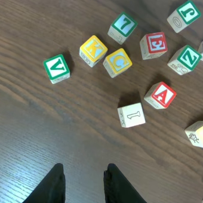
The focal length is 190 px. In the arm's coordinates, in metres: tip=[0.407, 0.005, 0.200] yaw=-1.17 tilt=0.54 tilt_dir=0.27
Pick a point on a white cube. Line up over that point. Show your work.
White cube: pixel (132, 115)
Going straight down, the gripper lands at: (71, 139)
Error right in the image: about 0.085 m
Error up in the image: about 0.038 m
Image right, in the arm's axes = (cos(yaw), sin(yaw)) = (cos(-1.17), sin(-1.17)) = (0.390, -0.921)
Image up, in the arm's axes = (-sin(yaw), cos(yaw)) = (0.921, 0.390)
Move = error right * image right + error up * image up = 0.085 * (0.390, -0.921) + 0.038 * (0.921, 0.390) = (0.068, -0.063) m
Target = tip + move = (0.407, 0.005) + (0.068, -0.063) = (0.475, -0.058) m
Length of the move = sqrt(0.068^2 + (-0.063)^2) = 0.093 m
Lined up before moving (within 0.02 m)? 0.093 >= 0.02, so no
